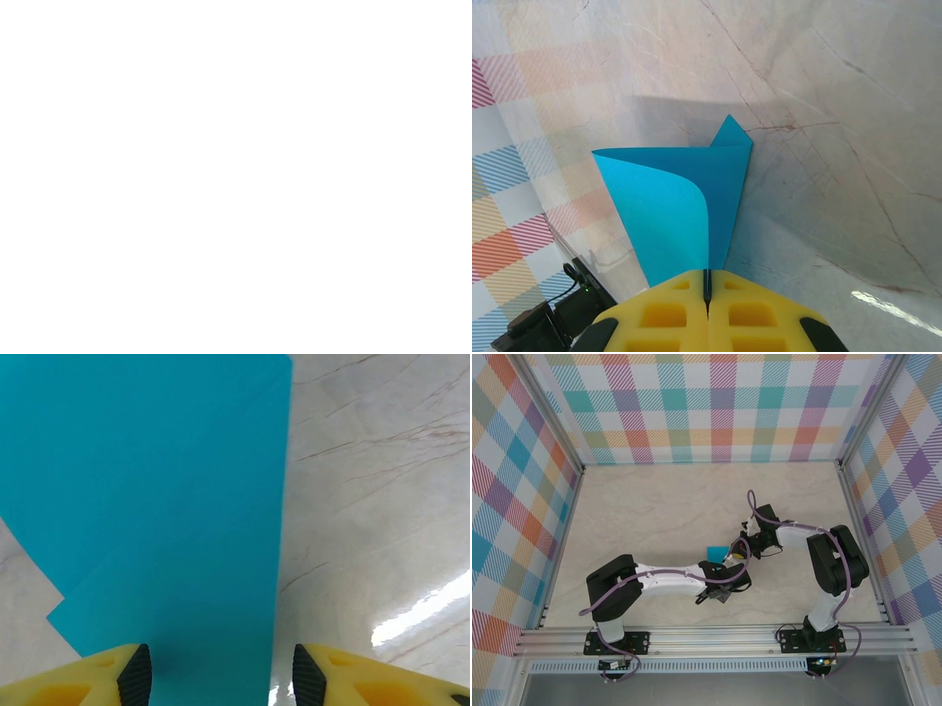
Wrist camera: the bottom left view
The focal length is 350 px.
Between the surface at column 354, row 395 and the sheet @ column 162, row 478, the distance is 67 millimeters.
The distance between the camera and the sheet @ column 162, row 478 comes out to 116 millimeters.
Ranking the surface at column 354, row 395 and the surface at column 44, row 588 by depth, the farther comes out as the surface at column 44, row 588.
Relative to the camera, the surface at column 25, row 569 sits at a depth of 130 millimeters.
